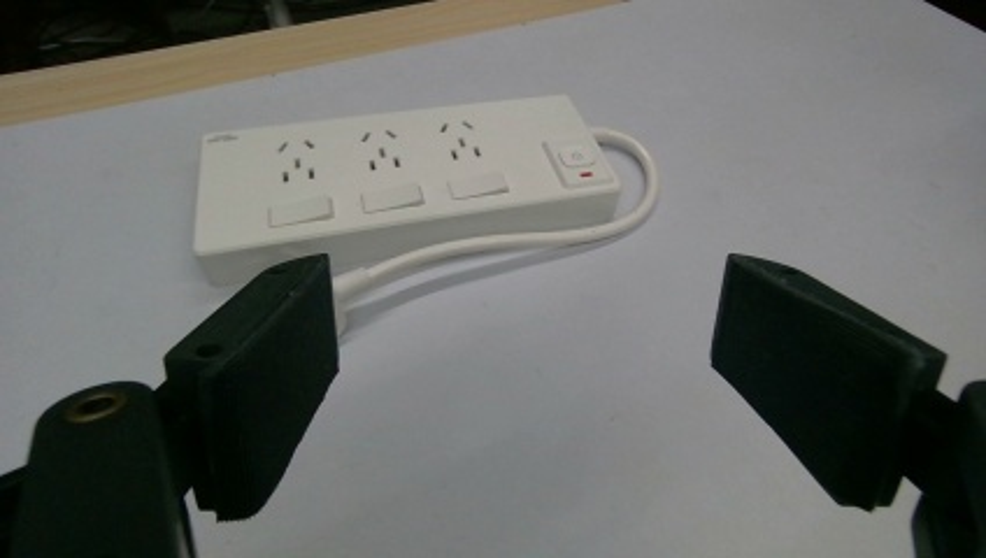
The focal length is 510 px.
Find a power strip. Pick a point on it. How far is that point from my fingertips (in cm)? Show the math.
Where the fingertips would meet: pixel (536, 312), depth ≈ 11.4 cm
Power strip: pixel (363, 189), depth ≈ 25.4 cm
Forward = object depth - fingertip depth = 25.4 - 11.4 = 14.0 cm
Right of the fingertips ≈ -7.4 cm
Down from the fingertips ≈ -5.3 cm
Straight-line distance = √(forward² + right² + down²) = √(14.0² + (-7.4)² + (-5.3)²) = 16.7 cm
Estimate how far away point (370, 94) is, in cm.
33.8
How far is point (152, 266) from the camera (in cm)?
24.7
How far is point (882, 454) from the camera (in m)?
0.07
